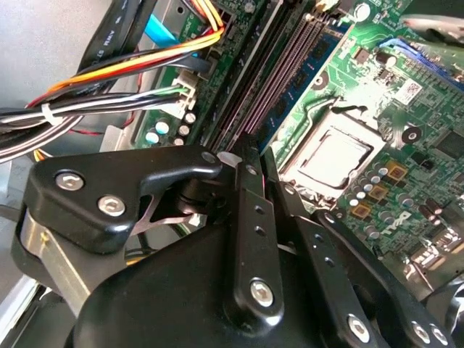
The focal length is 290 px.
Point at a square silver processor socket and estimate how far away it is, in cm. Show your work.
Location: (336, 152)
Opposite edges: (305, 187), (361, 122)
Apparent size = √((361 - 305)² + (187 - 122)²) = 86 px
Actual size ≈ 5.5 cm
Distance from the camera = focal length × actual size / apparent size = 290 × 5.5 / 86 = 18.5 cm
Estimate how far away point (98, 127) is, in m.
0.19
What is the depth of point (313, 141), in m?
0.18
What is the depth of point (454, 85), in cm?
15.8
